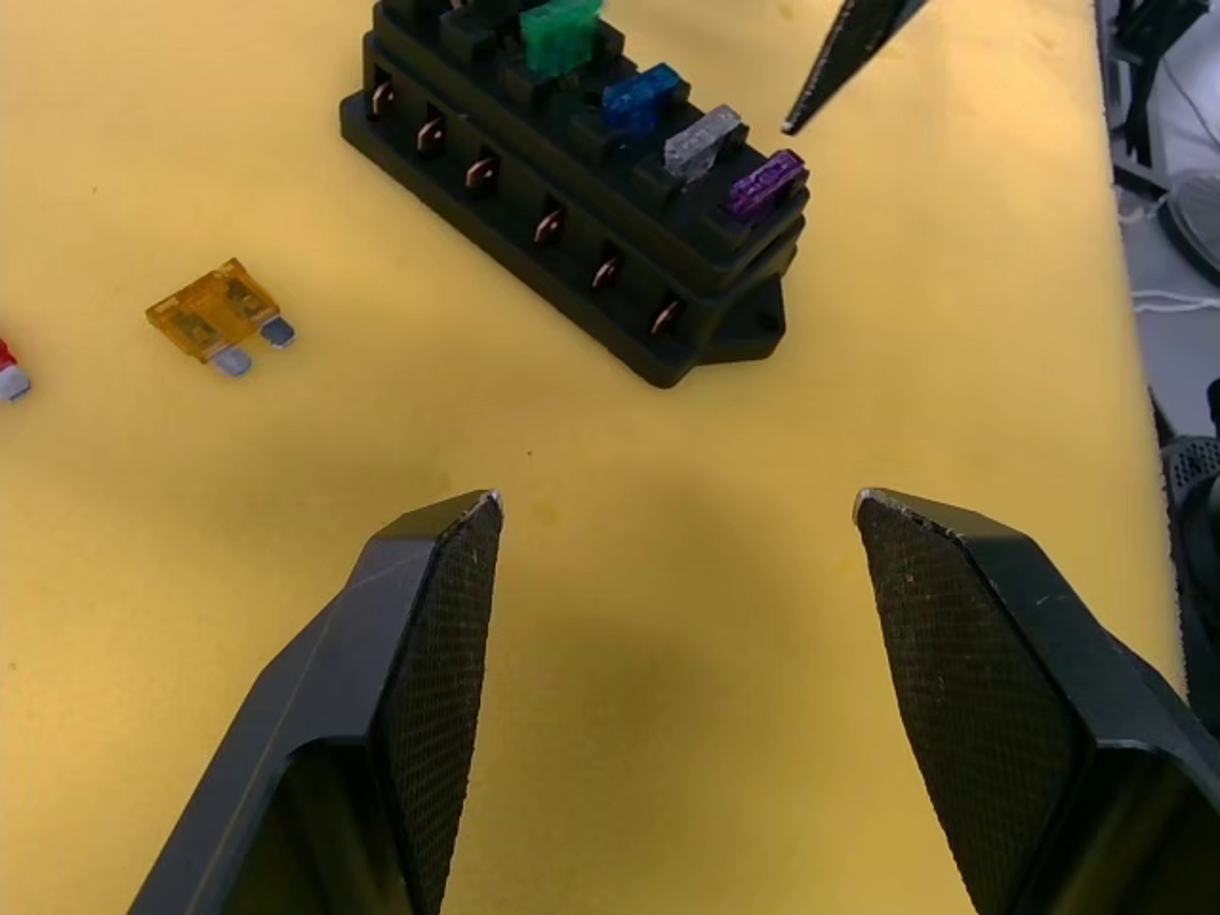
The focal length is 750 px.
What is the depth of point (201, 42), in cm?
18.2
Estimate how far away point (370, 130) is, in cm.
16.4
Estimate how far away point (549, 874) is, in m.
0.11
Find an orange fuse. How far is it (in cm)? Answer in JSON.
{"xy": [220, 315], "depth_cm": 14.1}
